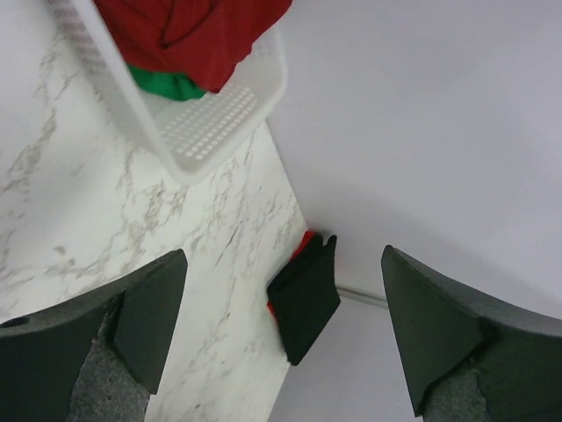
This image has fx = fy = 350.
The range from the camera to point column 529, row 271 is 690 mm.
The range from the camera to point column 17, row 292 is 330 mm.
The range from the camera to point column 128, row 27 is 315 mm.
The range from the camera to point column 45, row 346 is 63 mm.
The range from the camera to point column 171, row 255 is 134 mm.
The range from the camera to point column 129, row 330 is 96 mm.
